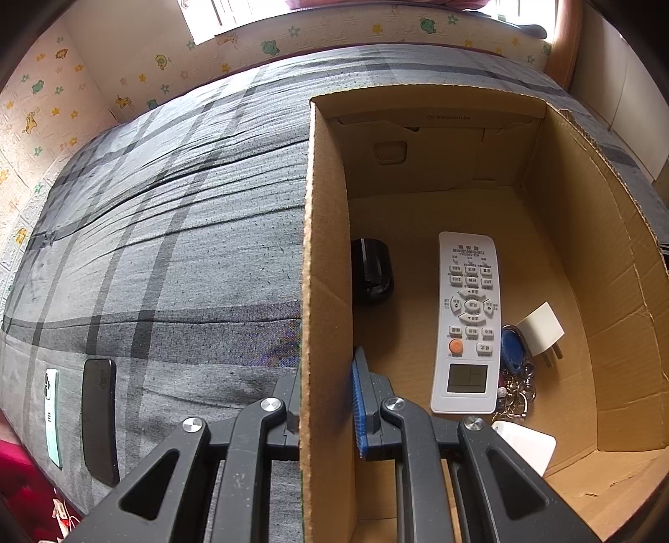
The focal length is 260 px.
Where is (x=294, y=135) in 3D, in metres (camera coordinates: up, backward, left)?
(0.228, -0.332, 0.053)

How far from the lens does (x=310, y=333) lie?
80 millimetres

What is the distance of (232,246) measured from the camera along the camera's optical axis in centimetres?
24.9

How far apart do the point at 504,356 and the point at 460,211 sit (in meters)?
0.141

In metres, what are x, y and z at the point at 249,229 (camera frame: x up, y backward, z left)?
(0.062, -0.255, 0.083)

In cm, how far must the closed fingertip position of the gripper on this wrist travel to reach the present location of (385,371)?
6.0

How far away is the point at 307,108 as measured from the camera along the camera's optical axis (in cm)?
37.1

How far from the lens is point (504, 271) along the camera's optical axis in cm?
18.2

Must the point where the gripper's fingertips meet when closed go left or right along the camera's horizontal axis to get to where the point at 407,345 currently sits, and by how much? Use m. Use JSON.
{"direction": "right", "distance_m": 0.056}

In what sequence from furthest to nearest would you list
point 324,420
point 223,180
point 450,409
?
point 223,180 → point 450,409 → point 324,420

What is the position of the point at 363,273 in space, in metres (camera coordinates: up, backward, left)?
(0.010, -0.175, -0.023)

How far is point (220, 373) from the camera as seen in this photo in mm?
186

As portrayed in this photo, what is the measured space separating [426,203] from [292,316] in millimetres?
163

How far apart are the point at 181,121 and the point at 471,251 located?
0.705 meters

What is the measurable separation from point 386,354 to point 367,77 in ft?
1.785

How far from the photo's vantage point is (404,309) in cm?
18.8

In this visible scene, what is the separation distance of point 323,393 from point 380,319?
0.382ft

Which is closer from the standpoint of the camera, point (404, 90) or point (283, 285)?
point (404, 90)

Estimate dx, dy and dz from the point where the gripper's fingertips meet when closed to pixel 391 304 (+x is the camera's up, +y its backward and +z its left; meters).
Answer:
(0.023, -0.061, -0.047)

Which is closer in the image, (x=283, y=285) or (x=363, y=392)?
(x=363, y=392)

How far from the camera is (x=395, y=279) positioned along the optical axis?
0.655 feet

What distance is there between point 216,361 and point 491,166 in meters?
0.314

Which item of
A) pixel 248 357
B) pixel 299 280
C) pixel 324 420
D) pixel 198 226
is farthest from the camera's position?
pixel 198 226

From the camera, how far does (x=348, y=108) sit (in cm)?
16.3

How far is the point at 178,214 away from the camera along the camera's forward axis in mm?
297

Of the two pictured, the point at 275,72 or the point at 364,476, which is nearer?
the point at 364,476

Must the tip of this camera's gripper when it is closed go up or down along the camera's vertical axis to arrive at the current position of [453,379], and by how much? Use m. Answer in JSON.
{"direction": "down", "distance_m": 0.023}
